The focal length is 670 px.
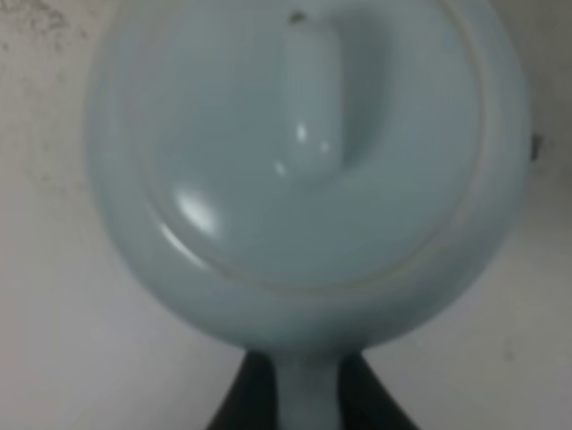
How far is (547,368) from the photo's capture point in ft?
0.765

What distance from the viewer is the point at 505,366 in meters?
0.236

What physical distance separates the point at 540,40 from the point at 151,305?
16.7 cm

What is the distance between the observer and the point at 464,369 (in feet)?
0.782

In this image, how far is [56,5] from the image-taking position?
0.256 metres

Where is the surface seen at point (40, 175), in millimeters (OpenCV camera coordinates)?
(-95, -16, 262)

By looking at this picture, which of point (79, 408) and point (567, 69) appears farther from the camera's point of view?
point (79, 408)

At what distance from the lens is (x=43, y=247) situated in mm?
264

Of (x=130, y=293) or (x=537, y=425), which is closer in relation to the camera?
(x=537, y=425)

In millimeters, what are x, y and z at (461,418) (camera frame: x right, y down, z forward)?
(61, 71, 239)

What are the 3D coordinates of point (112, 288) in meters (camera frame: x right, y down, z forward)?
(-0.067, 0.028, 0.260)

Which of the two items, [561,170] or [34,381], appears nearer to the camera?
[561,170]

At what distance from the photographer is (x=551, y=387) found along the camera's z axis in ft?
0.765

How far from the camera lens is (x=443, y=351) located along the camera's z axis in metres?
0.239

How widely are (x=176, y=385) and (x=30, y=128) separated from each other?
0.113 metres

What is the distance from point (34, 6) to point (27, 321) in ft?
0.401

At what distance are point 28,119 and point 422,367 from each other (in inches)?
6.86

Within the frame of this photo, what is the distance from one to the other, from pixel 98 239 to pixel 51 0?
92 mm

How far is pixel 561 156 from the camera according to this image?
9.00 inches

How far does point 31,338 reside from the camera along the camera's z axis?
26.8 cm

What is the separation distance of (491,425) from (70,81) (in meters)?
0.197
